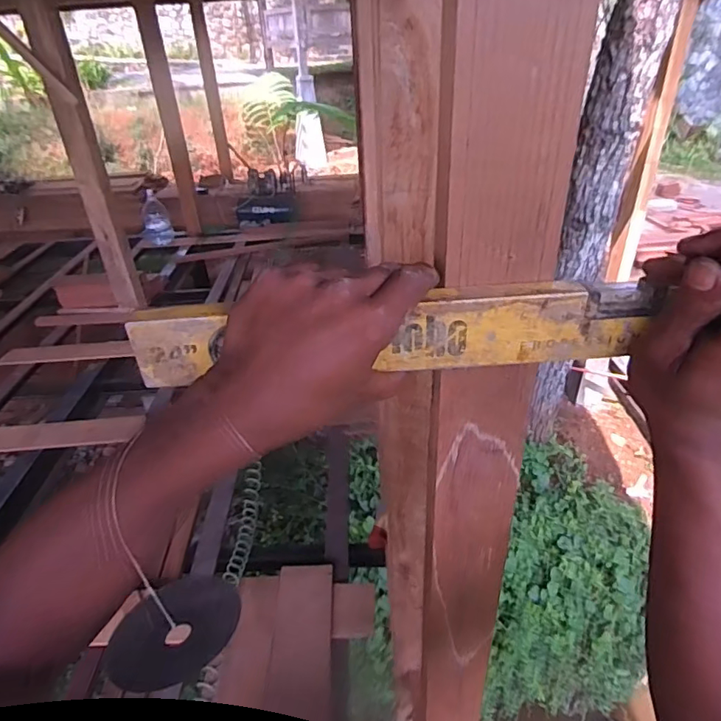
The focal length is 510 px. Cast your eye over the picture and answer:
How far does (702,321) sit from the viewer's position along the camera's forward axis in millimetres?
280

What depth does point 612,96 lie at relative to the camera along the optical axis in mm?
2410

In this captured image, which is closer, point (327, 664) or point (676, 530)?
point (676, 530)

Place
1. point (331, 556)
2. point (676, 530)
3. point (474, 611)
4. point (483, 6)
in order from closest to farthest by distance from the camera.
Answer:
point (483, 6)
point (676, 530)
point (474, 611)
point (331, 556)

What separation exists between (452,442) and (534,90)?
0.243 m

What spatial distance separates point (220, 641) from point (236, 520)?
6.214 feet

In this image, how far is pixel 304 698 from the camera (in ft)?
5.093

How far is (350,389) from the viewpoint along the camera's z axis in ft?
0.962

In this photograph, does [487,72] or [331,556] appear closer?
[487,72]

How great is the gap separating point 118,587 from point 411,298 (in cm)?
24.7

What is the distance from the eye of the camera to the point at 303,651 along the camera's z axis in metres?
1.631

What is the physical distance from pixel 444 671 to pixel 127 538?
1.462 feet

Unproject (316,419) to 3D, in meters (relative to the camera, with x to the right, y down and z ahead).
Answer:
(-0.025, 0.033, 0.289)

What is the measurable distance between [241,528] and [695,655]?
6.513 feet

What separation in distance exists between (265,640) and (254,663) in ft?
0.227

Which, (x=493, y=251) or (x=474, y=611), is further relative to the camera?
(x=474, y=611)

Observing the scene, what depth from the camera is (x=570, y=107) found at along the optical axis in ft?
0.889

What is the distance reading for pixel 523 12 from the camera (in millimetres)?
248

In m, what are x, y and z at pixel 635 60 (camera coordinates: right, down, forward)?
(1.244, -1.354, 2.311)

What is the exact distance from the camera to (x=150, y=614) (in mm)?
315

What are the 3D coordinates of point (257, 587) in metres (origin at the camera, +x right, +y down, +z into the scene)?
(-0.363, 0.802, 1.804)

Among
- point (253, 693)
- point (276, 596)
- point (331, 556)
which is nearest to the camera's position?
point (253, 693)

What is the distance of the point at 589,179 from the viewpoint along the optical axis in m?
2.588
